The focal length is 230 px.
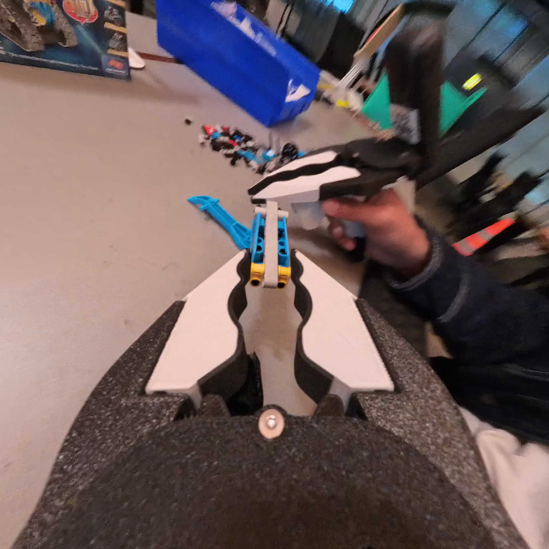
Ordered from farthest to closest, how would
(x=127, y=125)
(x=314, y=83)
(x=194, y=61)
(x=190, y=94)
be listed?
1. (x=314, y=83)
2. (x=194, y=61)
3. (x=190, y=94)
4. (x=127, y=125)

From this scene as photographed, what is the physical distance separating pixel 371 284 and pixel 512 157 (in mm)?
6892

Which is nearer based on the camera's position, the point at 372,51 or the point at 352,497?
the point at 352,497

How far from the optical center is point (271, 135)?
452 mm

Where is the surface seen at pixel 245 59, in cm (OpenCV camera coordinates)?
(-5.0, -37.6, 40.2)

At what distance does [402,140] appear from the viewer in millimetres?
232

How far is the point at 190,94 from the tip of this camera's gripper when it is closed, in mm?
402

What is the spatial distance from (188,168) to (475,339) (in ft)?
1.358

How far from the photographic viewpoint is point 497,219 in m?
2.861

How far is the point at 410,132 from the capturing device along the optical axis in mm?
216

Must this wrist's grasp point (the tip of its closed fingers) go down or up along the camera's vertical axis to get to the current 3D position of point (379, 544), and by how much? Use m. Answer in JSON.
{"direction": "down", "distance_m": 0.058}

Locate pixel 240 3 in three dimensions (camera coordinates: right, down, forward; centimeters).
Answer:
(-17.1, -134.5, 114.5)

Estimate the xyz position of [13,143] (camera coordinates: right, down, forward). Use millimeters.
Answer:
(-215, -108, 190)

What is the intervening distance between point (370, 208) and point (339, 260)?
0.095m

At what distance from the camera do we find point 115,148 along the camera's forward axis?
24.1 centimetres

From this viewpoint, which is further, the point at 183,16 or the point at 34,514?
the point at 183,16

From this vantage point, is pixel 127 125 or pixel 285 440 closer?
pixel 285 440

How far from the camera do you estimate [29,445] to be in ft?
0.350

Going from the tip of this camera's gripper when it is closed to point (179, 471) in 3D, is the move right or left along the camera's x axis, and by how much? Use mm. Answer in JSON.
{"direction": "left", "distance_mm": 18}

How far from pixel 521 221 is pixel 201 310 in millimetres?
3893

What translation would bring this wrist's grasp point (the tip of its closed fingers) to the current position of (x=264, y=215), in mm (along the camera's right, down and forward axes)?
(-7, -27, 9)

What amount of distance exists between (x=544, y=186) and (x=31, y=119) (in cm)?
637.7

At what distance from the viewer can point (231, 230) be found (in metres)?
0.238

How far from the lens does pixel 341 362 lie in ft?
0.228

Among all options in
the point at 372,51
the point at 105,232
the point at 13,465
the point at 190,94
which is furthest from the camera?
the point at 372,51

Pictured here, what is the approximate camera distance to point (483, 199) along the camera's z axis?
3.754 m

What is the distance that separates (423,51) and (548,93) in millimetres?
7120
